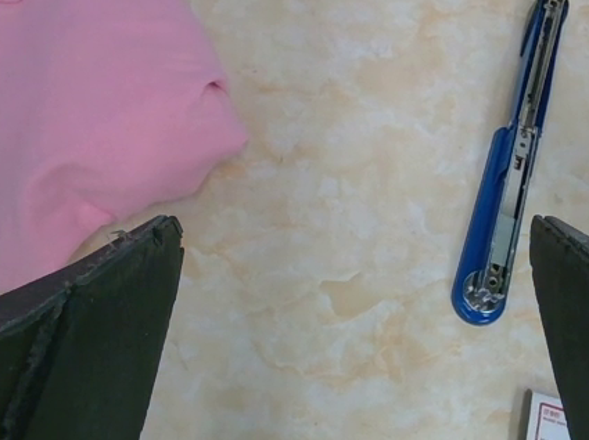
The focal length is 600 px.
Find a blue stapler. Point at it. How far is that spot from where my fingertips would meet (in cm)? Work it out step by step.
Where the fingertips would meet: at (354, 233), depth ≈ 14.9 cm
Blue stapler: at (512, 183), depth ≈ 42.8 cm
Ahead = object depth − fingertip depth = 42.8 − 14.9 = 27.9 cm
Right of the fingertips ≈ 11.2 cm
Down from the fingertips ≈ 0.1 cm
Total distance = √(ahead² + right² + down²) = √(27.9² + 11.2² + 0.1²) = 30.1 cm
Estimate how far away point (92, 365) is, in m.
0.099
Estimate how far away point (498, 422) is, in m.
0.382
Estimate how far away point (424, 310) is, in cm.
40.6
